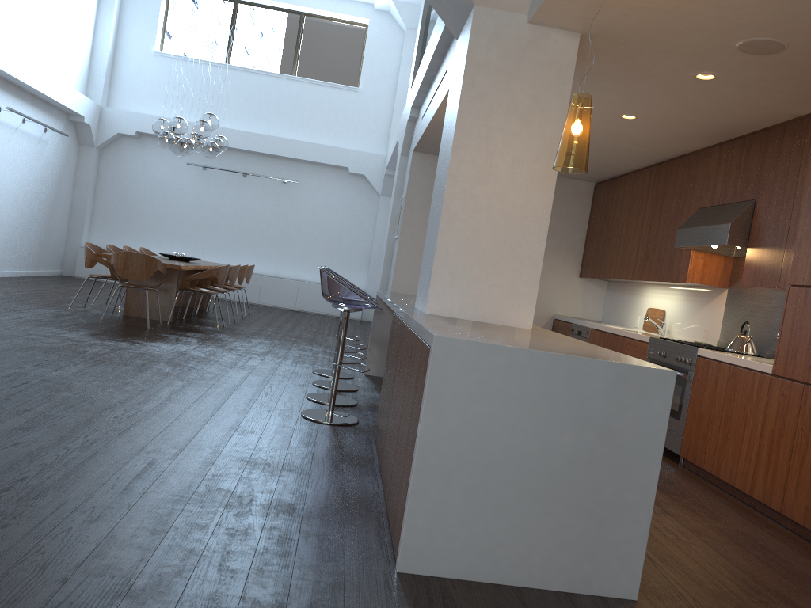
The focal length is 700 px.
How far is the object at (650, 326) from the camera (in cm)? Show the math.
Opposite edges: (656, 308), (651, 333)
True span ~ 25.3 cm
Apparent span = sqrt((656 - 651)**2 + (333 - 308)**2) = 25 px
Depth = focal length * true span / apparent span = 700 * 25.3 / 25 = 708.4 cm
